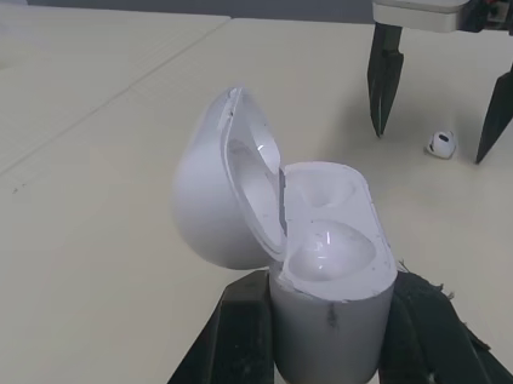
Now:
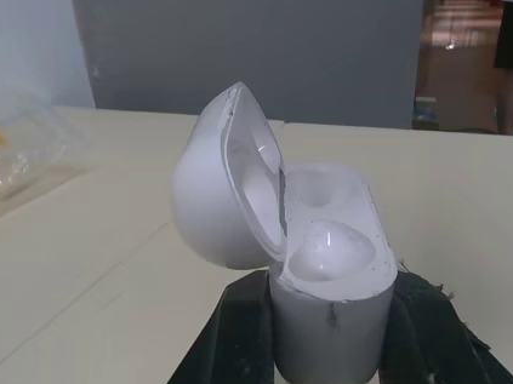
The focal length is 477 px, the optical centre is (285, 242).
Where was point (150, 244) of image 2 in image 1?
[78, 141]
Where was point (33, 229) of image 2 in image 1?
out of view
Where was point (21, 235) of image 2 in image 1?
out of view
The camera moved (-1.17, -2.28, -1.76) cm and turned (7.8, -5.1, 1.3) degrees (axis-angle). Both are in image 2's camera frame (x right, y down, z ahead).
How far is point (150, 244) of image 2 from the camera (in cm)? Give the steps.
Same point in image 1: (78, 141)
Lens distortion: small
Without the rotation = (78, 141) rotated by (-7.8, 5.1, -1.3) degrees = (129, 214)
Shift in y = 214 - 244 = -30 px
Pixels from centre = 214 - 242 = -28 px
Depth = (focal length × move down - pixels from centre × move ahead) / shift = (477 × (-2.28) - (-28) × (-1.76)) / (-30) = (-1087.56 - 49.28) / (-30) = -1136.84 / (-30) = 37.9 cm
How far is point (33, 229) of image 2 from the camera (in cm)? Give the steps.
Same point in image 1: out of view, so can't triangulate
Depth ≈ 40.5 cm
